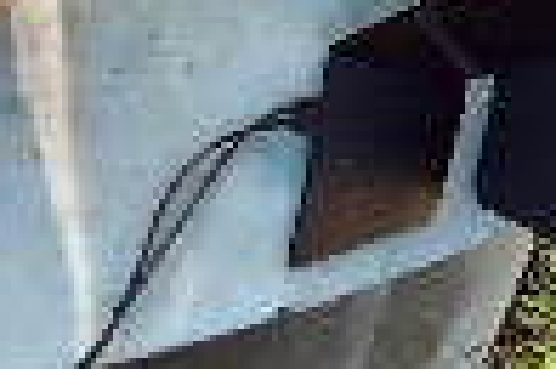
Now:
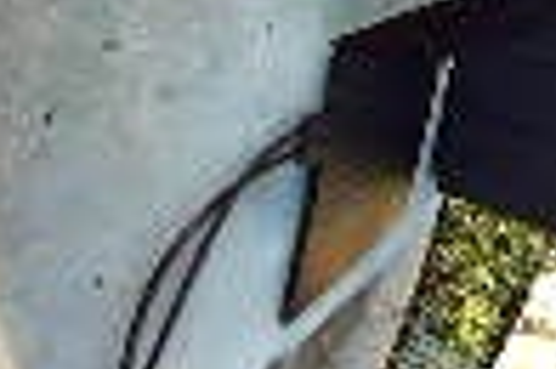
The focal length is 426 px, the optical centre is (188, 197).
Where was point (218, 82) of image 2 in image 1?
[227, 64]
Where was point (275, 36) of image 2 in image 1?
[277, 39]
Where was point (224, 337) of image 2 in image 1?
[230, 259]
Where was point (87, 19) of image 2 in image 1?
[143, 20]
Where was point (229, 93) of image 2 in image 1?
[236, 73]
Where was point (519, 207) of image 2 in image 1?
[552, 224]
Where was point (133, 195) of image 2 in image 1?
[164, 124]
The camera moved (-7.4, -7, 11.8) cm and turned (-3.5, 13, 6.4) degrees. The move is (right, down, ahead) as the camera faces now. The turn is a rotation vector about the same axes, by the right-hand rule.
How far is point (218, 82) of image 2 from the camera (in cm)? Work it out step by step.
Match in image 1: (227, 64)
Lens distortion: small
With the camera's turn undone = (227, 64) rotated by (3.5, -13, -6.4) degrees = (113, 35)
Parallax in x = 113 − 218 = -105 px
Pixels from centre = 113 − 188 = -75 px
Depth = (focal length × move right − pixels from centre × move ahead) / parallax = (426 × (-7.4) − (-75) × 11.8) / (-105) = (-3152.4 − (-885)) / (-105) = -2267.4 / (-105) = 21.6 cm
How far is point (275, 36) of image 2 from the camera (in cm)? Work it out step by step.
Match in image 1: (277, 39)
Lens distortion: too large to triangulate
Estimated depth ≈ 24.5 cm
